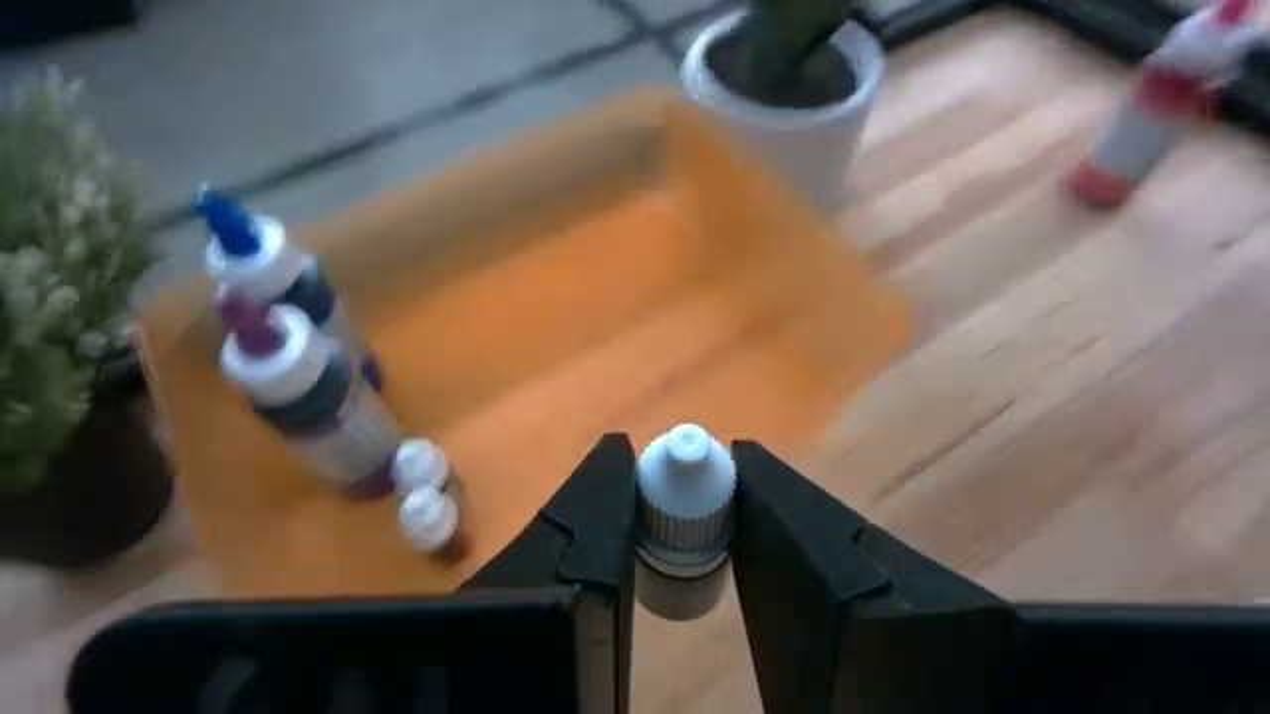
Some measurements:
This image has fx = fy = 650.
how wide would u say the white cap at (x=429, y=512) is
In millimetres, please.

22

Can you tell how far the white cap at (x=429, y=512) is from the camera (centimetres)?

23.0

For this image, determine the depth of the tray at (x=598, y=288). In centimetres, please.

33.5

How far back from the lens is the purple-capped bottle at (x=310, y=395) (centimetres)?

21.6

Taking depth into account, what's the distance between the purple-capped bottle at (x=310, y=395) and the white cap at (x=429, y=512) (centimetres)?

5.8

